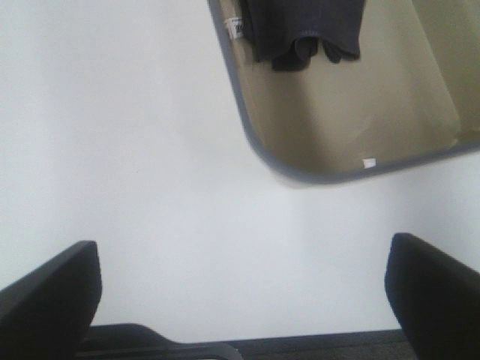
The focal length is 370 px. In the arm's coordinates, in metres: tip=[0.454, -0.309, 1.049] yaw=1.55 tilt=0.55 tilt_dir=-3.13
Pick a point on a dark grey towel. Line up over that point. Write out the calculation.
Dark grey towel: pixel (304, 31)
Going straight down, the gripper lands at: (238, 246)
Gap right in the picture ~ 0.065 m
Gap up in the picture ~ 0.218 m
Picture right, in the arm's axes = (cos(yaw), sin(yaw)) = (cos(1.55), sin(1.55)) = (0.021, 1.000)
Picture up, in the arm's axes = (-sin(yaw), cos(yaw)) = (-1.000, 0.021)
Move = gap right * picture right + gap up * picture up = 0.065 * (0.021, 1.000) + 0.218 * (-1.000, 0.021) = (-0.217, 0.070) m
New position = tip + move = (0.454, -0.309) + (-0.217, 0.070) = (0.237, -0.239) m
Length of the move = sqrt((-0.217)**2 + 0.070**2) = 0.228 m
Lined up to begin with (within 0.02 m)? 0.228 >= 0.02, so no
